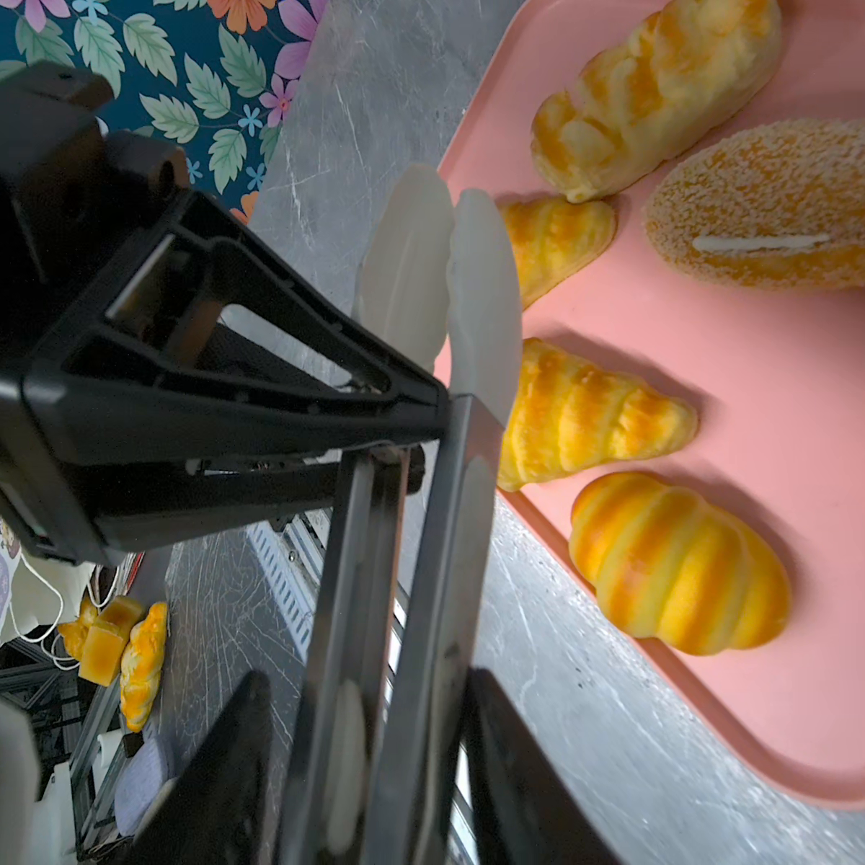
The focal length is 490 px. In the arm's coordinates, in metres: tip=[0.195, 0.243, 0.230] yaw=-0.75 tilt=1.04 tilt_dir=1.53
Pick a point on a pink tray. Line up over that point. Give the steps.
Pink tray: pixel (838, 712)
Spot straight below the gripper: (358, 694)
Gap right in the picture: about 0.045 m
Gap up in the picture: about -0.036 m
Picture right, in the arm's axes = (cos(yaw), sin(yaw)) = (cos(-0.75), sin(-0.75)) = (0.732, -0.682)
Picture up, in the arm's axes = (-sin(yaw), cos(yaw)) = (0.682, 0.732)
Move = gap right * picture right + gap up * picture up = 0.045 * (0.732, -0.682) + (-0.036) * (0.682, 0.732) = (0.008, -0.057) m
Goal = tip + move = (0.195, 0.243) + (0.008, -0.057) = (0.203, 0.186) m
Distance to move = sqrt(0.008^2 + (-0.057)^2) = 0.058 m
Lined up to begin with (within 0.02 m)? 0.058 >= 0.02, so no
